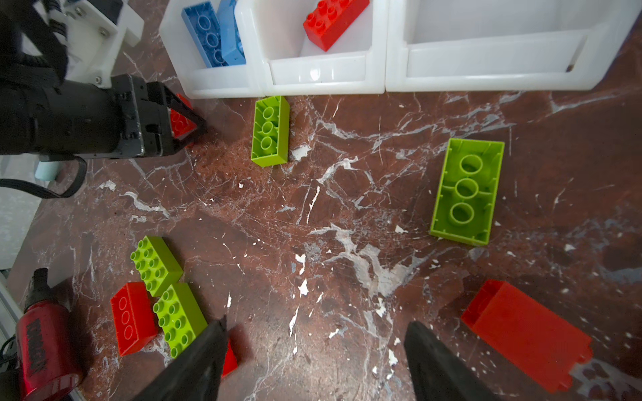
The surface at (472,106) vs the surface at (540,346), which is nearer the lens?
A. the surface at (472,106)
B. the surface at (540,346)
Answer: B
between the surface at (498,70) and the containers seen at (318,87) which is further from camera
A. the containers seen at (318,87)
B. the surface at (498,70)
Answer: A
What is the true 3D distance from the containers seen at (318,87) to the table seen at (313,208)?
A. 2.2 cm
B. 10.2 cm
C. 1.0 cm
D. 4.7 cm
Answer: B
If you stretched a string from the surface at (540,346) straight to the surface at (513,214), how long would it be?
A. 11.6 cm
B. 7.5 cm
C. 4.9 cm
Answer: B
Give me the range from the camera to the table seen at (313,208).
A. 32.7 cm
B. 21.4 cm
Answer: B
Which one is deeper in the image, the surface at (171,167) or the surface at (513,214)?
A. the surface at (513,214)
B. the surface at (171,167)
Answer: B
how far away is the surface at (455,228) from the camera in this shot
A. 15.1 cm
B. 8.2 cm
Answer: A
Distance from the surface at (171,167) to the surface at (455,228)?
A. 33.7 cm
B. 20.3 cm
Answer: A
